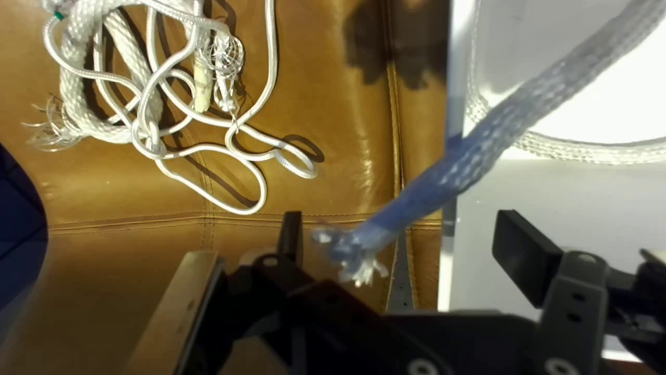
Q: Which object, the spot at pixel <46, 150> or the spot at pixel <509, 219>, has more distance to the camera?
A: spot at pixel <46, 150>
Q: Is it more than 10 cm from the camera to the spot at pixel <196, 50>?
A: Yep.
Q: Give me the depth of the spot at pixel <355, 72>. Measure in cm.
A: 29.6
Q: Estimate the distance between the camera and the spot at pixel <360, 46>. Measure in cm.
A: 28.2
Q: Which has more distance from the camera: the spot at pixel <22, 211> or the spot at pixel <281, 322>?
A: spot at pixel <22, 211>
